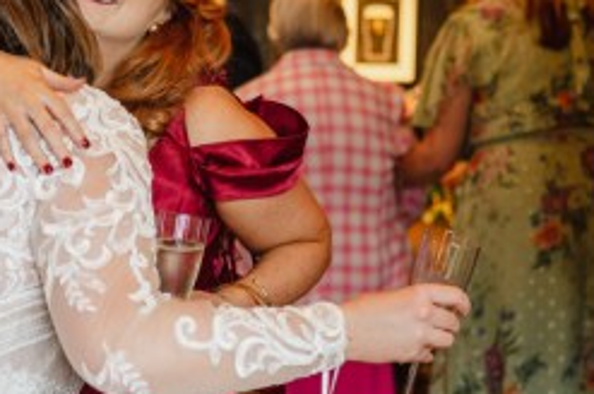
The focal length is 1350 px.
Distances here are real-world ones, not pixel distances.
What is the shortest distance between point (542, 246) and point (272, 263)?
1.56 metres

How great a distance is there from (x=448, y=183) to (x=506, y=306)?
1266mm

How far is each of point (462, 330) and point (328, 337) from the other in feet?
6.85

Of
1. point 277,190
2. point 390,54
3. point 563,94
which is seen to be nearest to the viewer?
point 277,190

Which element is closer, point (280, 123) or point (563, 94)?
point (280, 123)

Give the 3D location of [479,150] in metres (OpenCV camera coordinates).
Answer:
(0.47, -0.12, 3.55)

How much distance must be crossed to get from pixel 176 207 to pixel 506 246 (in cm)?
165

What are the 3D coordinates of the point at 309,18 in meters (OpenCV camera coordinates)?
(0.03, -0.52, 3.92)

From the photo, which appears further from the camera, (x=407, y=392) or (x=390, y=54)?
(x=390, y=54)

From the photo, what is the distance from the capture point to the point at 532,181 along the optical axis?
11.4 feet

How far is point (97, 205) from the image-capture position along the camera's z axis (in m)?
1.41

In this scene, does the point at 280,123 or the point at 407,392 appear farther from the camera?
the point at 280,123

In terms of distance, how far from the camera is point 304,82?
3893mm

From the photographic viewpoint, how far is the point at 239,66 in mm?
4411

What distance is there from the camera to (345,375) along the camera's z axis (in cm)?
274

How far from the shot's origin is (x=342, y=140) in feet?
12.8

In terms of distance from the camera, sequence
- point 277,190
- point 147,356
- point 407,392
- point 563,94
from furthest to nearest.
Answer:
point 563,94, point 277,190, point 407,392, point 147,356

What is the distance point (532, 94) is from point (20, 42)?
2.11m

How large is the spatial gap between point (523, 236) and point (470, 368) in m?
0.37

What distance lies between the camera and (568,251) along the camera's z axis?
3.50 m

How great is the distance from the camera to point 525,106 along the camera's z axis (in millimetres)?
3435

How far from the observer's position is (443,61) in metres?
3.50

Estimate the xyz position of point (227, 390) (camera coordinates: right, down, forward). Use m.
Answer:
(-0.07, 0.21, 1.44)
